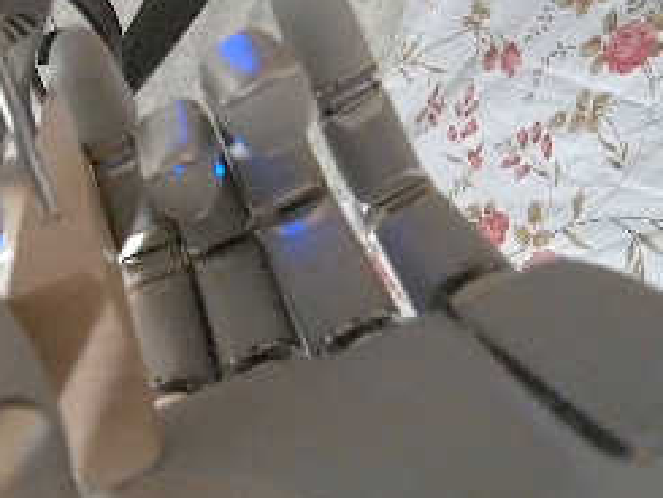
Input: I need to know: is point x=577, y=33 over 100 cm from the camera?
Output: No.
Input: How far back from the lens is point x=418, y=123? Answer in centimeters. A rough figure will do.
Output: Around 91 cm.
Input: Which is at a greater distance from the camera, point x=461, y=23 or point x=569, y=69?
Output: Point x=461, y=23.
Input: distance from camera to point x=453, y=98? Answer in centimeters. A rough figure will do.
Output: Around 86 cm.
